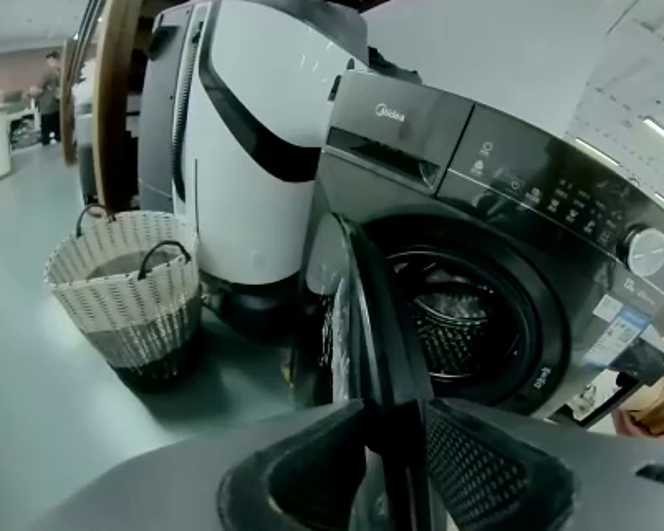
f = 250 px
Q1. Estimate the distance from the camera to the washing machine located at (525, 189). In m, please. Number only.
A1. 0.237

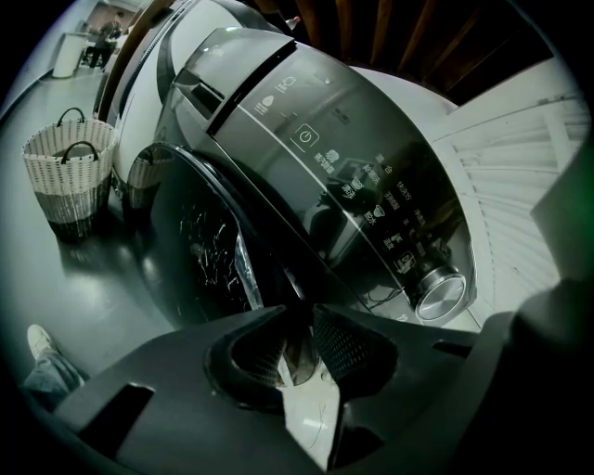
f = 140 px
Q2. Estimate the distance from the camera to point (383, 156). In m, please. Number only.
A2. 0.087

